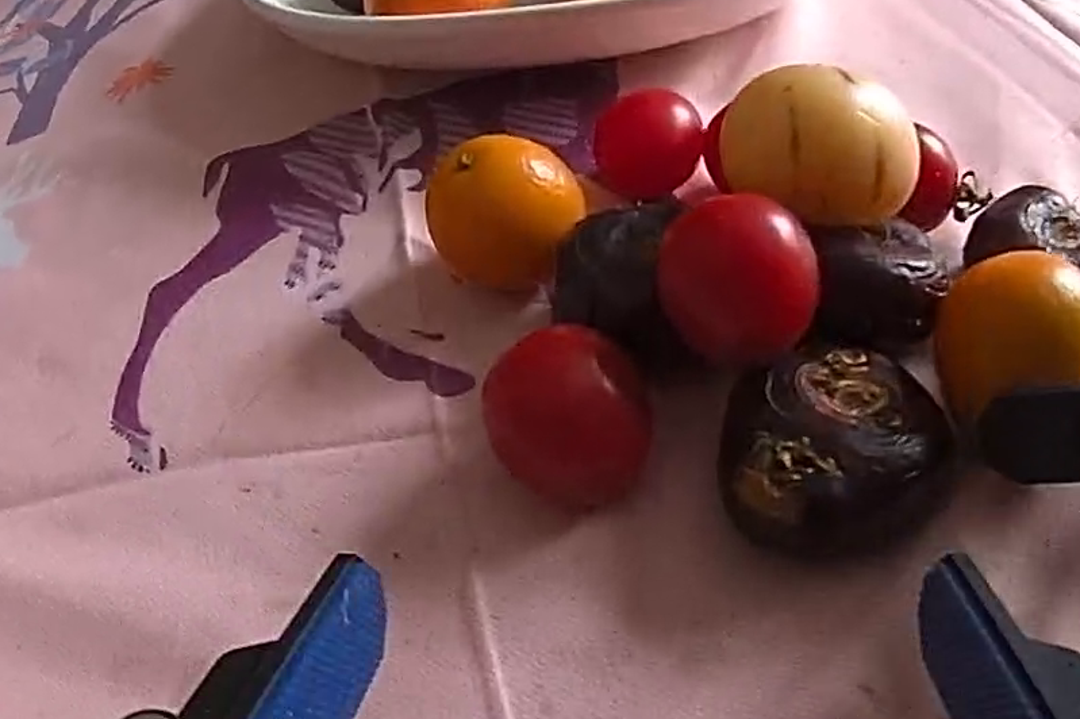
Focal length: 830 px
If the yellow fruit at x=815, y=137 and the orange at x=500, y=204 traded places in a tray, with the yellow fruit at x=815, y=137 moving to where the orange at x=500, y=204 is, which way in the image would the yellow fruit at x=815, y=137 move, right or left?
left
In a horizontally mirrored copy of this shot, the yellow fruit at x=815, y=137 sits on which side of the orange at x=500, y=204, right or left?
left
